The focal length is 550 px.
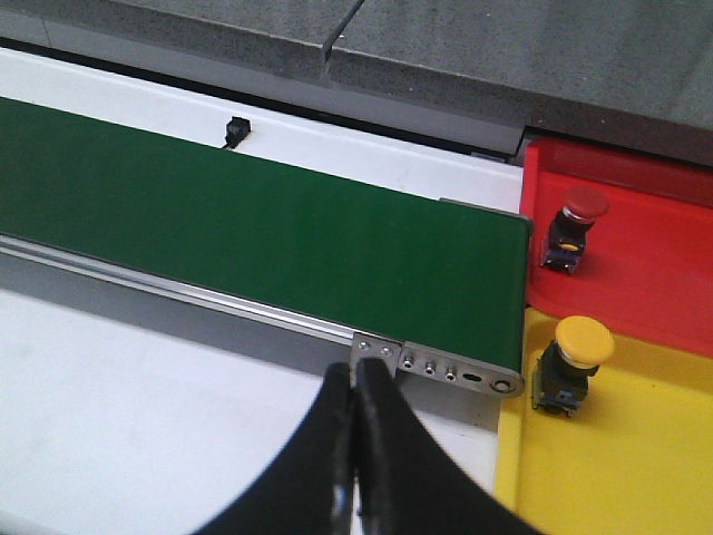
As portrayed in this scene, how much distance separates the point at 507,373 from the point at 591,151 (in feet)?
1.10

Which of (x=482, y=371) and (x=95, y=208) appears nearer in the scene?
(x=482, y=371)

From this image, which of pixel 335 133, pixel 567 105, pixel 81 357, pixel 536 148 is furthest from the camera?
pixel 335 133

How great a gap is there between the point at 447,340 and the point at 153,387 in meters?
0.21

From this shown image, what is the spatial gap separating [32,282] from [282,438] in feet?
0.82

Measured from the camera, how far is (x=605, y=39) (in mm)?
646

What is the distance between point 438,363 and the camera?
357 millimetres

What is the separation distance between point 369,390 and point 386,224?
0.34 metres

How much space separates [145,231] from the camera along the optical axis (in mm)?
411

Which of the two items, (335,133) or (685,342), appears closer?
(685,342)

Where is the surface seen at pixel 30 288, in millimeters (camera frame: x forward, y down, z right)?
(453, 27, -264)

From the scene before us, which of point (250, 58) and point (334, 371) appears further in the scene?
point (250, 58)

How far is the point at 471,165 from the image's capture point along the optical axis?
2.008 feet

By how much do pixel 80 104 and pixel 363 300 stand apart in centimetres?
45.5

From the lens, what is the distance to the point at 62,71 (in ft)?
2.22

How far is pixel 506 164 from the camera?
618 mm

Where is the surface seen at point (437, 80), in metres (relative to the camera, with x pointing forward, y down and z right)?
(0.568, -0.179, 0.087)

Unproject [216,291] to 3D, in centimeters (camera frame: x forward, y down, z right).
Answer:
(37.8, 2.5, -9.4)

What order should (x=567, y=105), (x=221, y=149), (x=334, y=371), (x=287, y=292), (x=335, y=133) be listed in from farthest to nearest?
1. (x=335, y=133)
2. (x=567, y=105)
3. (x=221, y=149)
4. (x=287, y=292)
5. (x=334, y=371)

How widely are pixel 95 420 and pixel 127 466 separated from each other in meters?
0.04

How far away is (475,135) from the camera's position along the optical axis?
0.61 m

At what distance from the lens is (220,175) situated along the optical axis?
45.9 cm

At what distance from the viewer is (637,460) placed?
38.5cm
